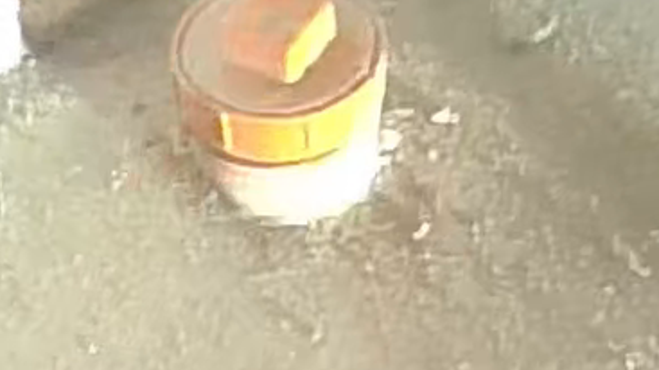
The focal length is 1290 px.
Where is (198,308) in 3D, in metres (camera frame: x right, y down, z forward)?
(-0.075, 0.070, 0.732)

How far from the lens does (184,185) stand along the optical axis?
2.560 ft

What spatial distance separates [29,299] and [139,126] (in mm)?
143

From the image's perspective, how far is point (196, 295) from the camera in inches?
29.00

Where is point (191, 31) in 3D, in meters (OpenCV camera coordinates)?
(-0.080, -0.089, 0.745)

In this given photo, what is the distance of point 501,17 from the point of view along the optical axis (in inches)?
34.17

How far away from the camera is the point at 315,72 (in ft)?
2.393

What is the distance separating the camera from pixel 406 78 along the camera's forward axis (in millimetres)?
838

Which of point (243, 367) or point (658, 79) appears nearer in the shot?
point (243, 367)

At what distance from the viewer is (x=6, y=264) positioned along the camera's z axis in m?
0.749

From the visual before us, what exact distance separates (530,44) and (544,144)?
86 millimetres

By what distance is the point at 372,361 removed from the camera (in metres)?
0.708

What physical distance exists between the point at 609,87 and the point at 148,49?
0.300 m

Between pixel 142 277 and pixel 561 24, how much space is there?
32.4 cm

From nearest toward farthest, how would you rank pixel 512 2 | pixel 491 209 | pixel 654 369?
pixel 654 369 < pixel 491 209 < pixel 512 2

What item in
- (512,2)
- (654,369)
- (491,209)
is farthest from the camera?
(512,2)

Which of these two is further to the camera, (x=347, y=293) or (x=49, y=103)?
(x=49, y=103)

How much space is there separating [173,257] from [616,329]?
0.828 ft

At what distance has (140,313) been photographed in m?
0.729

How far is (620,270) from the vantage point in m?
0.735

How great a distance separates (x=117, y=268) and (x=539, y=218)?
24.7 cm

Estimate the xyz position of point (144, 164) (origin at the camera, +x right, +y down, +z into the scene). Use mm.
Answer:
(-114, -13, 794)

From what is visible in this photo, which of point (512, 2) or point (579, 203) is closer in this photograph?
point (579, 203)
